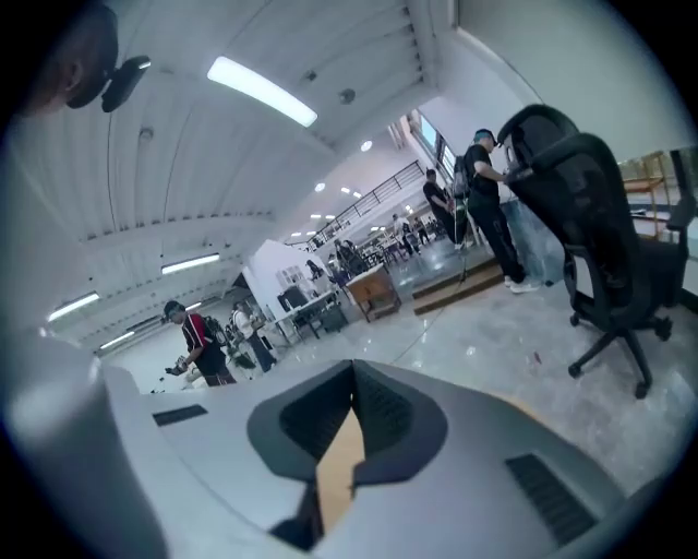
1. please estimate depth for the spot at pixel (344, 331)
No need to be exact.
That's 114 inches.
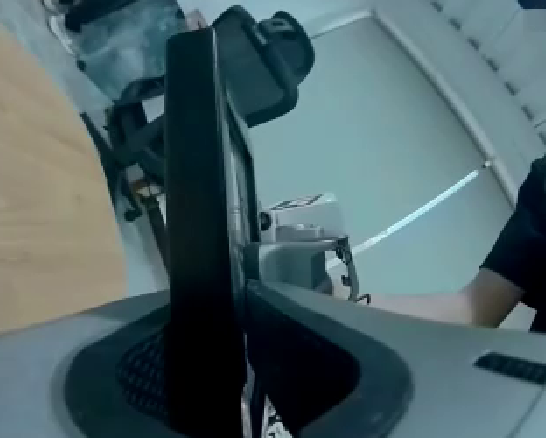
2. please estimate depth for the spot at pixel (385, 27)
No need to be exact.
That's 79 inches.
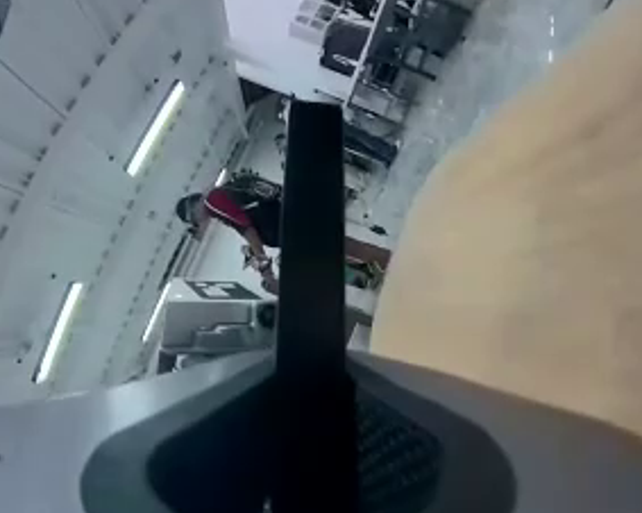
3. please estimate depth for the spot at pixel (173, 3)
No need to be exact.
That's 99 inches.
